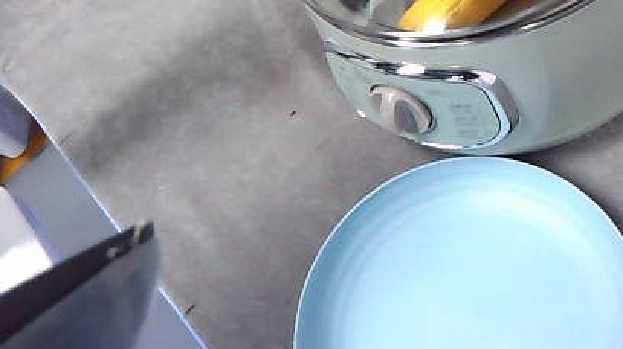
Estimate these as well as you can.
> Quick check: fingertips to the knob at column 402, row 113, along the approach axis, how far? Measure in inches. Just the number.
9.8
> how much do we shift the wrist sideways to center the fingers on the plate at column 471, row 304
Measure in inches. Just the number. Positive means right.
1.6
> To aim the TCP right at the plate at column 471, row 304, is that up or down in the image?
down
> camera to the plate at column 471, row 304 distance pls
Measure in inches. Just the number.
15.9
